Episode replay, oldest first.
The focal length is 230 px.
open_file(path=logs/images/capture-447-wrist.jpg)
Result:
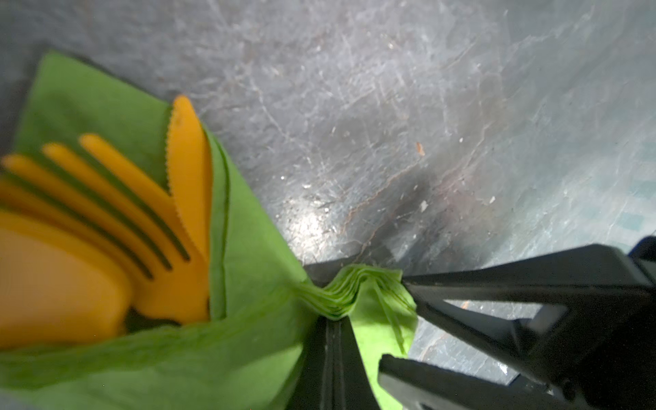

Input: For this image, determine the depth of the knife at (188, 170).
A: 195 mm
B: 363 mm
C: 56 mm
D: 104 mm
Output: C
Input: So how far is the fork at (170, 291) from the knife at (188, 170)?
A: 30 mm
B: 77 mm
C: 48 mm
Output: A
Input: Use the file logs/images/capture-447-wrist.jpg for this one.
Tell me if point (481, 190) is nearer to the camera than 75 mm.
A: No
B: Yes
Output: A
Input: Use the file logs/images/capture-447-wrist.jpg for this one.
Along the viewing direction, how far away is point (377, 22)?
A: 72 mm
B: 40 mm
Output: A
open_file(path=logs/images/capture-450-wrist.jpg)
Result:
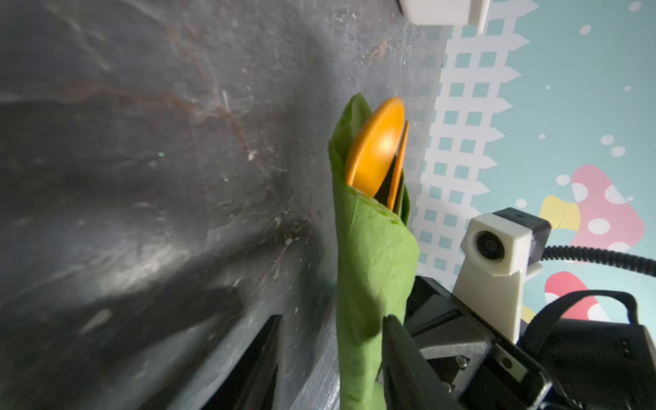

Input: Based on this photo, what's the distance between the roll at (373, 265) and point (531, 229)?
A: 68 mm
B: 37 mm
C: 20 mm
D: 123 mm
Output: D
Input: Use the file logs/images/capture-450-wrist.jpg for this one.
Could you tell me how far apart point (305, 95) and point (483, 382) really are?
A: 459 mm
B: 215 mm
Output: B
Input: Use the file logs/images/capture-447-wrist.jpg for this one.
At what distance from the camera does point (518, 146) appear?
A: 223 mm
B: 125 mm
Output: B
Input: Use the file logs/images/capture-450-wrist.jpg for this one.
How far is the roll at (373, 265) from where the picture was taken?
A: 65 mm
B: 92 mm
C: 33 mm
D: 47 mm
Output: B
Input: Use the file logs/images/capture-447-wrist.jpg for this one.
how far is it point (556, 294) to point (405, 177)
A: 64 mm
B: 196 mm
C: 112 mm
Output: A
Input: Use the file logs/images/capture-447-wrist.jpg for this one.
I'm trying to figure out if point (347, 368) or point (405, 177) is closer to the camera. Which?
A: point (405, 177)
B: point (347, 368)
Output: B
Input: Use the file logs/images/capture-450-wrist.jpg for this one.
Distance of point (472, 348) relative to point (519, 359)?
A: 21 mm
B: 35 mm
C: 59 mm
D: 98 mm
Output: B
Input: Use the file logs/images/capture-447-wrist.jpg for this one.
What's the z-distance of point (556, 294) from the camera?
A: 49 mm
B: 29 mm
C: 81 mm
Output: C
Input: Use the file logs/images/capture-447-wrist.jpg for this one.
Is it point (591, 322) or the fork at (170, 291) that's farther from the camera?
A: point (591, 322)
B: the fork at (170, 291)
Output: A
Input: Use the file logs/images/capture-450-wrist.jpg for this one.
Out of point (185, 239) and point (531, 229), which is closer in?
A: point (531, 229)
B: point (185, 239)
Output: B
